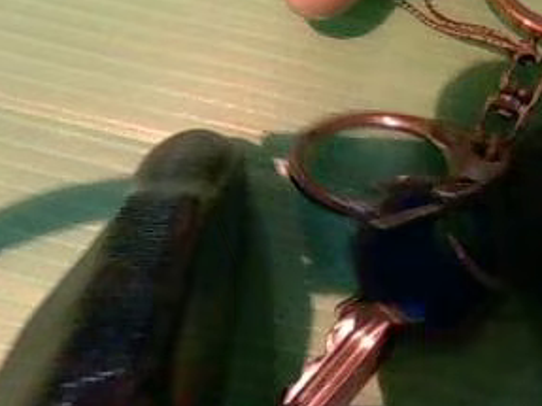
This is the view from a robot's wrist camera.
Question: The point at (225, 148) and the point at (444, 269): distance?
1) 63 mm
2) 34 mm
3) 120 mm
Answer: 2

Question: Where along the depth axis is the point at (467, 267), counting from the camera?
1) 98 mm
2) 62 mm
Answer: 1

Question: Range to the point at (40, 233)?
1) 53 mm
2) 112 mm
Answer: 2

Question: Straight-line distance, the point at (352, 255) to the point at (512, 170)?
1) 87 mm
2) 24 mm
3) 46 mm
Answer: 2

